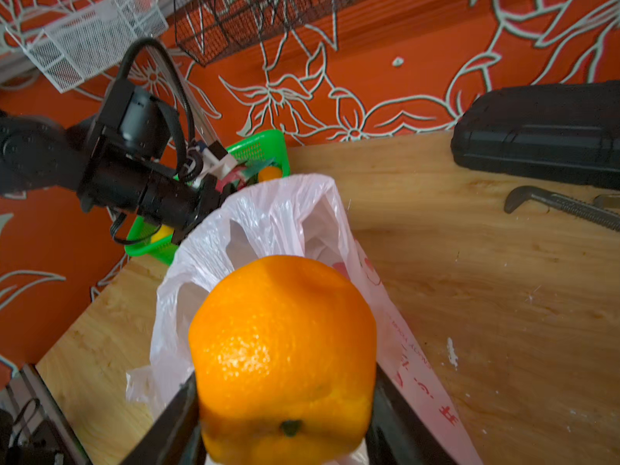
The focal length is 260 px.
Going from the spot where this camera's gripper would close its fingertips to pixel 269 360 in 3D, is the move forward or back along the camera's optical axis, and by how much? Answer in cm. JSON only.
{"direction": "back", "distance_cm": 2.1}

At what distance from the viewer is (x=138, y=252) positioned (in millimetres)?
472

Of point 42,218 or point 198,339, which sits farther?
point 42,218

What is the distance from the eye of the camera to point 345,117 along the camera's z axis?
25.56 inches

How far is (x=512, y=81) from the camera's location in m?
0.481

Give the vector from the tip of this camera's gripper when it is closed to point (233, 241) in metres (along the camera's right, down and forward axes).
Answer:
(-0.050, -0.042, 0.100)

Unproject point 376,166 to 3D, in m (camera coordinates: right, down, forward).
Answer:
(0.135, -0.130, 0.552)

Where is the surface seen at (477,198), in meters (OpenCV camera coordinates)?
(0.251, -0.049, 0.418)

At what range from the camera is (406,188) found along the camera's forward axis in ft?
1.579

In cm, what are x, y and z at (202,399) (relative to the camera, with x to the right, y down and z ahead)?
(-3.2, 4.6, 7.5)

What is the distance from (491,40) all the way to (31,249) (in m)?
0.969

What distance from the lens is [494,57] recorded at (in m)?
0.466

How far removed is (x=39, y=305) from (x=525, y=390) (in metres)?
0.852

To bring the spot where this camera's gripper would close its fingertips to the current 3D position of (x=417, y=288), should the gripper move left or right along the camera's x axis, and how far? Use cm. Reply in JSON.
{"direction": "right", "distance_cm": 14.8}

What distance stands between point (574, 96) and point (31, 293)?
103.0cm

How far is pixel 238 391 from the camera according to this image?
7.3cm

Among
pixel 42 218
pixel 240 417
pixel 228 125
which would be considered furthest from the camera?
pixel 228 125

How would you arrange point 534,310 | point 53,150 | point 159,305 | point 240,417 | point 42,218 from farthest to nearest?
point 42,218
point 534,310
point 53,150
point 159,305
point 240,417

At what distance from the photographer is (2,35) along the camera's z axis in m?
0.445

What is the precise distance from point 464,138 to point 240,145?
0.468 meters

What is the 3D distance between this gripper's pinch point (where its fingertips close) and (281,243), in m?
0.082

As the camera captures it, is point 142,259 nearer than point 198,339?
No

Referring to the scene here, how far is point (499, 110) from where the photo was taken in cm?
42.0

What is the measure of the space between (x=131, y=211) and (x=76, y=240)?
47.7 centimetres

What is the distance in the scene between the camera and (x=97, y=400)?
0.408 meters

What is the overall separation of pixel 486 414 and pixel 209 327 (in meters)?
0.295

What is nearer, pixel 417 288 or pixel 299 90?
pixel 417 288
